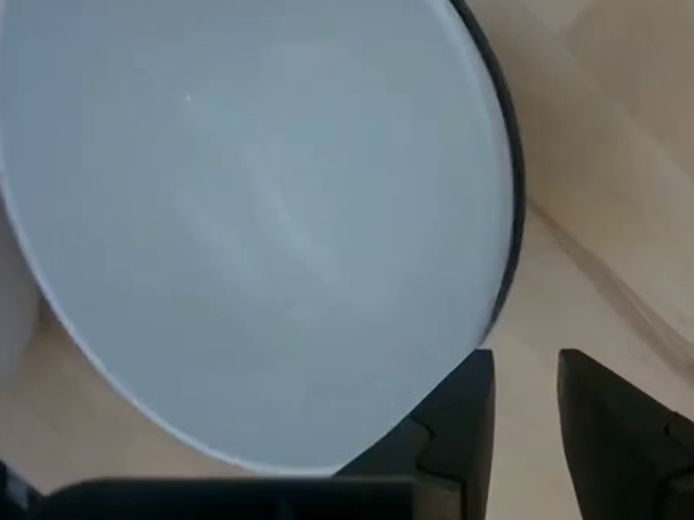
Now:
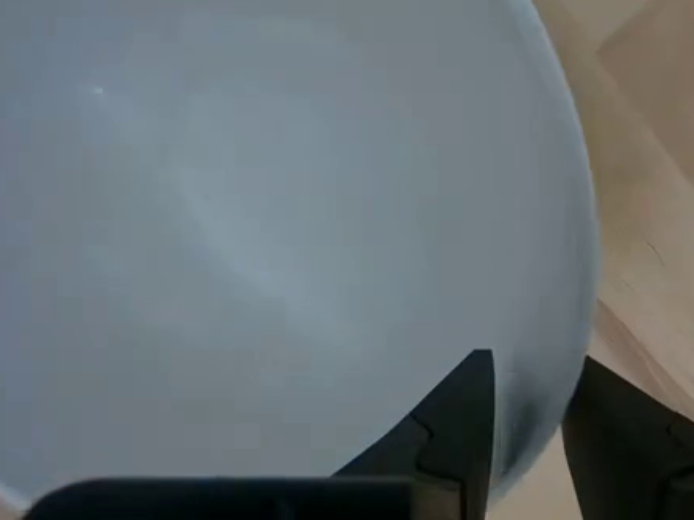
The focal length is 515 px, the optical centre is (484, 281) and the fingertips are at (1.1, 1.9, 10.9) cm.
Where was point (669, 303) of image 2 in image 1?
[649, 248]
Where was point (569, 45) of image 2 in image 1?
[531, 34]
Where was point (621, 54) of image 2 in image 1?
[577, 39]
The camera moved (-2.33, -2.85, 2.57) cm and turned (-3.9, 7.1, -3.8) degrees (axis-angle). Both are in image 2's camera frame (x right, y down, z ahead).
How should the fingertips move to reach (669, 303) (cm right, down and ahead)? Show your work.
In image 1: (649, 248)
Lens distortion: small
Without the rotation = (649, 248) rotated by (3.9, -7.1, 3.8) degrees = (585, 223)
Parallax in x = 585 − 669 = -84 px
Pixels from centre = 585 − 484 = 101 px
Depth = (focal length × move right − pixels from centre × move ahead) / parallax = (515 × (-2.33) − 101 × 2.57) / (-84) = (-1199.95 − 259.57) / (-84) = -1459.52 / (-84) = 17.4 cm
Right of the camera = (x − centre x) × depth / focal length = (669 − 484) × 17.4 / 515 = 6.3 cm
Down from the camera = (y − centre y) × depth / focal length = (303 − 281) × 17.4 / 515 = 0.7 cm
From the fingertips = (right, down, depth) − fingertips = (6.3, 0.7, 17.4) − (1.1, 1.9, 10.9) = (5.2, -1.2, 6.5) cm
Is that point where the fingertips would close? no
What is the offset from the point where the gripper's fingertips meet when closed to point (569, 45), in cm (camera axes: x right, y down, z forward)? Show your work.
In image 1: (531, 34)
Lens distortion: small
Without the rotation = (531, 34) rotated by (3.9, -7.1, 3.8) degrees = (486, -7)
Parallax in x = 486 − 569 = -83 px
Pixels from centre = 486 − 484 = 2 px
Depth = (focal length × move right − pixels from centre × move ahead) / parallax = (515 × (-2.33) − 2 × 2.57) / (-83) = (-1199.95 − 5.14) / (-83) = -1205.09 / (-83) = 14.5 cm
Right of the camera = (x − centre x) × depth / focal length = (569 − 484) × 14.5 / 515 = 2.4 cm
Down from the camera = (y − centre y) × depth / focal length = (45 − 281) × 14.5 / 515 = -6.6 cm
From the fingertips = (right, down, depth) − fingertips = (2.4, -6.6, 14.5) − (1.1, 1.9, 10.9) = (1.3, -8.5, 3.6) cm
Is that point where the fingertips would close? no
